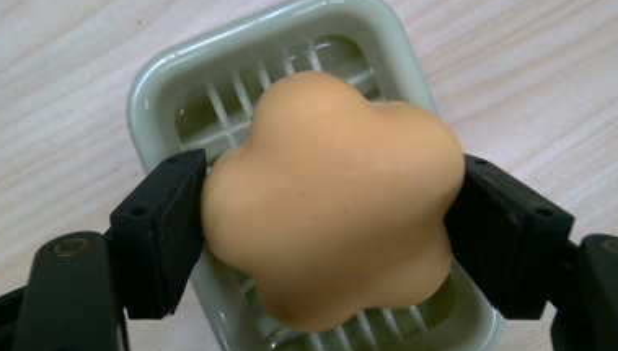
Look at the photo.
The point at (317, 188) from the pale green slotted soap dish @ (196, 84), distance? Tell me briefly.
Looks like 2.6 inches.
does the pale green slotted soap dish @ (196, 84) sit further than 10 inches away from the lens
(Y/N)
N.
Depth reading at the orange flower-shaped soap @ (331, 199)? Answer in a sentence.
That's 3.0 inches.
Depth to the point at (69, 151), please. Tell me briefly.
About 5.0 inches from the camera.
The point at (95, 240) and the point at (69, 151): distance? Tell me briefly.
~3.2 inches
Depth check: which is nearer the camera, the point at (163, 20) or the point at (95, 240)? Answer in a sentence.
The point at (95, 240) sits closer.
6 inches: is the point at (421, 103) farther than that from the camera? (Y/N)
N.
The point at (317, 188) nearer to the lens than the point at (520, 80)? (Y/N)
Y.
